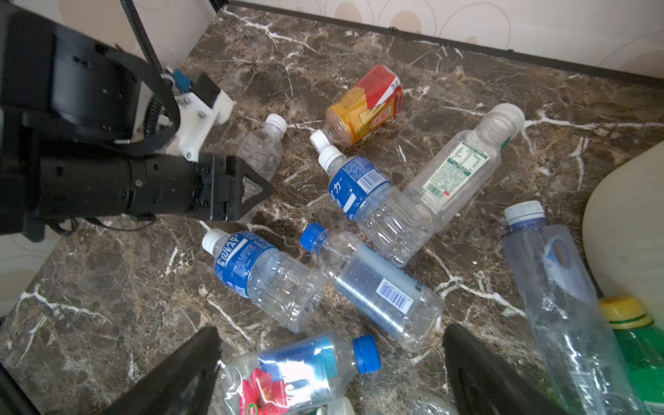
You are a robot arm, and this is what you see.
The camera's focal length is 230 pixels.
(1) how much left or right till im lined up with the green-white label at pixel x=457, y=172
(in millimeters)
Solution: 135 mm right
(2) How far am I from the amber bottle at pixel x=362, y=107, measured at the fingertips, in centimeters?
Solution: 26.6 cm
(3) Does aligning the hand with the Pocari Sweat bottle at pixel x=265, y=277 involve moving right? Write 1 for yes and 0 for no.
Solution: 0
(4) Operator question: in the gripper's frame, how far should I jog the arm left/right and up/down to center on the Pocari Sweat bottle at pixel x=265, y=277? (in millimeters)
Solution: 69 mm left and 90 mm down
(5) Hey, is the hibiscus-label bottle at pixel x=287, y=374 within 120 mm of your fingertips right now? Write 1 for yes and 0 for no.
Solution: 0
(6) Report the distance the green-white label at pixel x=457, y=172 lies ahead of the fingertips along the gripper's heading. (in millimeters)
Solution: 170 mm
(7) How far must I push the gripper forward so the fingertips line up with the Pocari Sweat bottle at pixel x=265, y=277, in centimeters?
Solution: 13.1 cm
